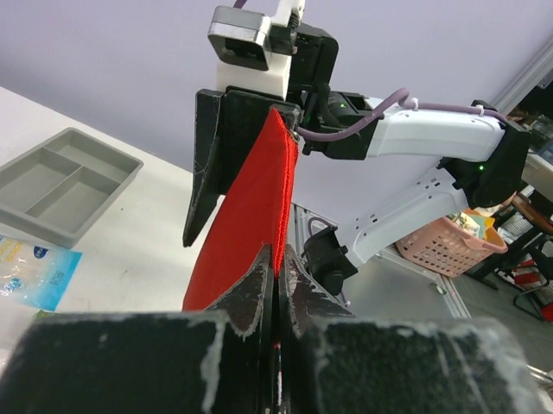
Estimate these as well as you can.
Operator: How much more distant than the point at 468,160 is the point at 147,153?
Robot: 10.9 inches
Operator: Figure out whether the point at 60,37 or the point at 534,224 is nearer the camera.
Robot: the point at 60,37
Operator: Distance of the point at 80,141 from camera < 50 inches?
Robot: yes
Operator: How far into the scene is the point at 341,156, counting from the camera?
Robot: 14.7 inches
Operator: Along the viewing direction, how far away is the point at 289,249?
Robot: 5.3 inches
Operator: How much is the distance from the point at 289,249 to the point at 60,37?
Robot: 29.9 inches
